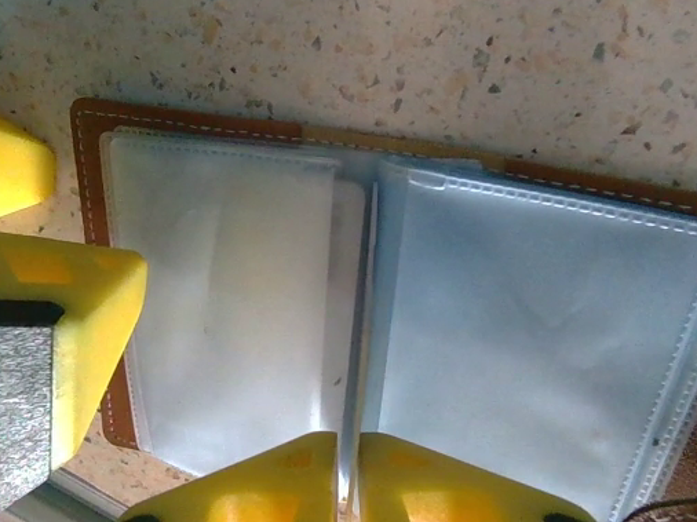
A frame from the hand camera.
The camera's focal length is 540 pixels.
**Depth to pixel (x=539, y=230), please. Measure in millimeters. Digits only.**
100

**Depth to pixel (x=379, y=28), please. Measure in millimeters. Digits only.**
106

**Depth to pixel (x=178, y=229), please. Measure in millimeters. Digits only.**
125

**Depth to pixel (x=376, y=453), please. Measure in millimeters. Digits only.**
80

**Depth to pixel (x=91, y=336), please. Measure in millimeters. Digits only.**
88

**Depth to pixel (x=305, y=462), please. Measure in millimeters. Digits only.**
79

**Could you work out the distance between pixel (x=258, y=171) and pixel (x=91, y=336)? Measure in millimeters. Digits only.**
48

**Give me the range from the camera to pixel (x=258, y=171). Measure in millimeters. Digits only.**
115

